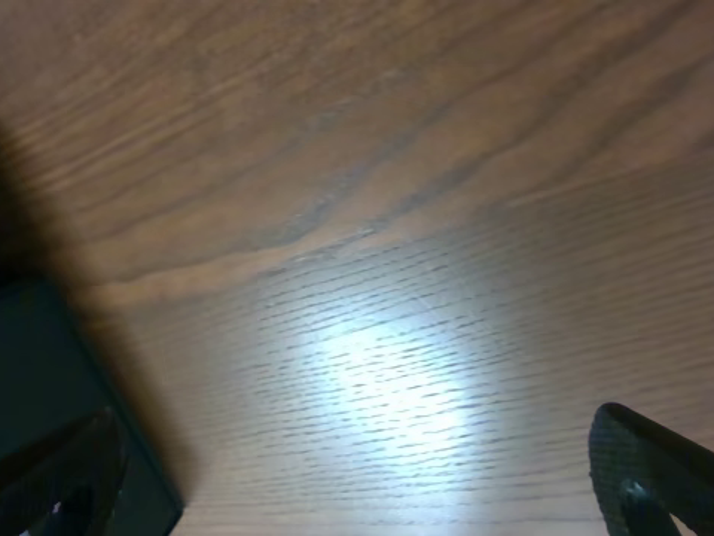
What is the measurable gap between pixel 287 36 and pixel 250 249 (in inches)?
3.81

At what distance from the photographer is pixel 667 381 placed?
0.206 meters

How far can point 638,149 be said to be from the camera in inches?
7.00

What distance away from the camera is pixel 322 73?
0.644 ft

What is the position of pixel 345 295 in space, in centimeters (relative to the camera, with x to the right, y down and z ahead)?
(-0.5, 1.3, 23.1)

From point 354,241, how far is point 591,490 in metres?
0.167

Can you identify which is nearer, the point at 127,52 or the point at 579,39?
the point at 579,39

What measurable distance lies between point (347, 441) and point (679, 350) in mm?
163

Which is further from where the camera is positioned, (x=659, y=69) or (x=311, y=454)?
(x=311, y=454)

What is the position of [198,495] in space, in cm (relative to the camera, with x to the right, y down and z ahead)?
(-10.3, 14.7, 31.0)

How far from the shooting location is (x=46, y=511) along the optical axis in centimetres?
7.7

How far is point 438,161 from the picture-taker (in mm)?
197

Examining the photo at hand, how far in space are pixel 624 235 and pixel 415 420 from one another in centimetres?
13.0

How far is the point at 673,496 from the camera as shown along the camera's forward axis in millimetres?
67

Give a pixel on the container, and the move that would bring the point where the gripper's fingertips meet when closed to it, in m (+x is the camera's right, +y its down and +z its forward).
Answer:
[11, 371], offset (-0.174, 0.018, 0.145)

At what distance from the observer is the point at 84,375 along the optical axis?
10.85 inches

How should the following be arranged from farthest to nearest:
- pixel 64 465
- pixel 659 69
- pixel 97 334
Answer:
pixel 97 334, pixel 659 69, pixel 64 465

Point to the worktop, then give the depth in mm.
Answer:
[396, 224], 211 mm

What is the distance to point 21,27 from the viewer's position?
22.3 centimetres
